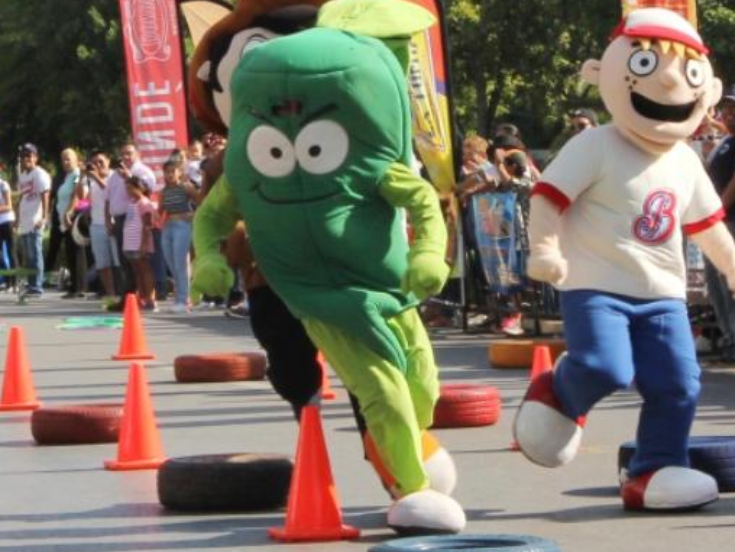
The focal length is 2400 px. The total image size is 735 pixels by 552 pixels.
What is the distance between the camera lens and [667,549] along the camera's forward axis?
27.4 feet

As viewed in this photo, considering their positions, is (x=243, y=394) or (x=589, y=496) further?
(x=243, y=394)

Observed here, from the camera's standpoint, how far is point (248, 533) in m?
9.08

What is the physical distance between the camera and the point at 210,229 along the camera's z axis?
934cm

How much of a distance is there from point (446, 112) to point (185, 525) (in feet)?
40.5

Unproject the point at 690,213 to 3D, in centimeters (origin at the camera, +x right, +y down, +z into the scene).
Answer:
(129, -25, 958)

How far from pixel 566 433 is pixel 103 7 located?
61.6 meters

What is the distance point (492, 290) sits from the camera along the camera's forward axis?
21.8 m

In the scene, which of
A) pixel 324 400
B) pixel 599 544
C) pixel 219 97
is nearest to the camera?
pixel 599 544

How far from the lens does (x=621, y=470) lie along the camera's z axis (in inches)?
383

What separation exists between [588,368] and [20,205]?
23.8 meters

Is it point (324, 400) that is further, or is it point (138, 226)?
point (138, 226)

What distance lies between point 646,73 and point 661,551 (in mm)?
2086

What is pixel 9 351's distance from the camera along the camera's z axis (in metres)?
15.2

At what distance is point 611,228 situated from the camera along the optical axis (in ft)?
30.5

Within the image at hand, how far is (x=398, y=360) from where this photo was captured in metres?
8.80

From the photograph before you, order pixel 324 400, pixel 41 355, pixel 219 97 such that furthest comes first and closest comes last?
pixel 41 355, pixel 324 400, pixel 219 97

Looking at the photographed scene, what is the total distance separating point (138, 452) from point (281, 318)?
2292 millimetres

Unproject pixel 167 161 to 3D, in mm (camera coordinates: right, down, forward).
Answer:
(-2247, -1282, 26886)

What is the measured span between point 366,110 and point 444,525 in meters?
1.53

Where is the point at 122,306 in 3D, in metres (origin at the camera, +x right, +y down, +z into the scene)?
(-2.90, 0.36, 28.33)

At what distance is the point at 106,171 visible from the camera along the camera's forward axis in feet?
95.3

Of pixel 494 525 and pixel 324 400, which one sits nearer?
pixel 494 525
